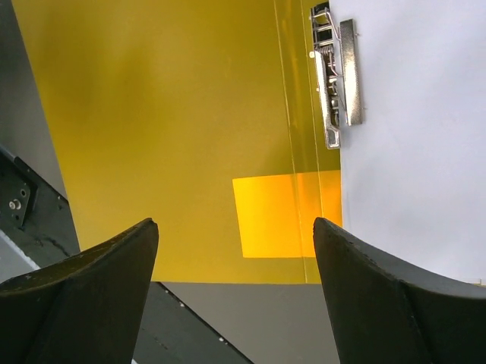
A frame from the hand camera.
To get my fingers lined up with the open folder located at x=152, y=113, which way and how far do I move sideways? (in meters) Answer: 0.078 metres left
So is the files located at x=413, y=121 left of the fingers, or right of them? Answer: right
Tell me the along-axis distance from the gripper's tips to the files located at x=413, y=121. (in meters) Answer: 0.076 metres
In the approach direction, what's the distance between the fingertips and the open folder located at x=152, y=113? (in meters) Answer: 0.141 metres
